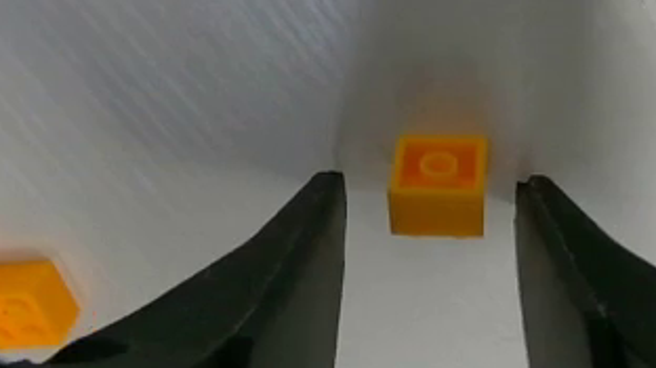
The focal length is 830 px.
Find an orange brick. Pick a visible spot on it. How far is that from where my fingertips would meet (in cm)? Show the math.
Where the fingertips would meet: at (428, 189), depth ≈ 14.9 cm
Orange brick: at (24, 305), depth ≈ 16.8 cm
Ahead = object depth − fingertip depth = 16.8 − 14.9 = 1.9 cm
Right of the fingertips ≈ -8.3 cm
Down from the fingertips ≈ 2.7 cm
Straight-line distance = √(ahead² + right² + down²) = √(1.9² + (-8.3)² + 2.7²) = 8.9 cm
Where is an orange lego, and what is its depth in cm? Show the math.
Position in the image: (436, 194)
Edge pixels: (438, 137), (438, 236)
Apparent span = 236 − 137 = 99 px
Physical span ≈ 1.7 cm
Distance from the camera = focal length × physical span ÷ apparent span = 830 × 1.7 ÷ 99 = 14.3 cm
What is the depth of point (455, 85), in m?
0.14
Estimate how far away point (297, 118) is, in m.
0.15
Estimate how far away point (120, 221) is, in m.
0.16
